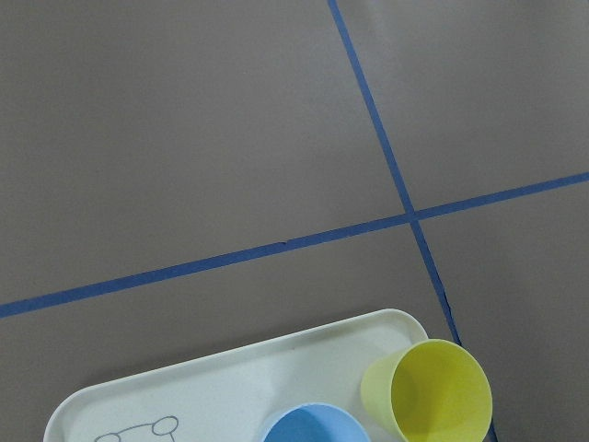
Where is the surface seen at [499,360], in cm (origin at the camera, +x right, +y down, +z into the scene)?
(19.0, 12.7, 39.7)

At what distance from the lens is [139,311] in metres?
0.344

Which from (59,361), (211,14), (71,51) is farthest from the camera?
(211,14)

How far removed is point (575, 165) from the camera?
1.615ft

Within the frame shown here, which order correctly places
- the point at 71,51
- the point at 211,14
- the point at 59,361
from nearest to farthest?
1. the point at 59,361
2. the point at 71,51
3. the point at 211,14

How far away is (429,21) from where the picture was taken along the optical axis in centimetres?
51.4

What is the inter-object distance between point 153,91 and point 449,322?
13.93 inches

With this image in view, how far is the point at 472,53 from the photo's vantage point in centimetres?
51.2

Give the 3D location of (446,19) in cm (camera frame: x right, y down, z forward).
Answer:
(18.5, -24.9, 52.2)

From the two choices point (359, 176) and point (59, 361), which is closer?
point (59, 361)

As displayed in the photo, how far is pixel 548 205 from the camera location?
0.465 m

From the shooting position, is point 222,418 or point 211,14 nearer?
point 222,418

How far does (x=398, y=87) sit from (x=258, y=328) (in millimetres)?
300

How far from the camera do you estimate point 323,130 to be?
0.434 meters

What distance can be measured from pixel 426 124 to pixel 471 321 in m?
0.210

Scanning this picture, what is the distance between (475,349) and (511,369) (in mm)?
39

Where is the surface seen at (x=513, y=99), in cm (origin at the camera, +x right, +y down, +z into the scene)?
(25.8, -14.6, 50.4)

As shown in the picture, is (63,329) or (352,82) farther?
(352,82)

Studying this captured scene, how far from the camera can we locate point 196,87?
41.9cm

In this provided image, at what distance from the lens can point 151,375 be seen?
1.071 ft

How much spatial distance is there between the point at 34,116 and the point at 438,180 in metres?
0.388

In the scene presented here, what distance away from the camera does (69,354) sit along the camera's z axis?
324 mm

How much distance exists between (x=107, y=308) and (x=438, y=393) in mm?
272
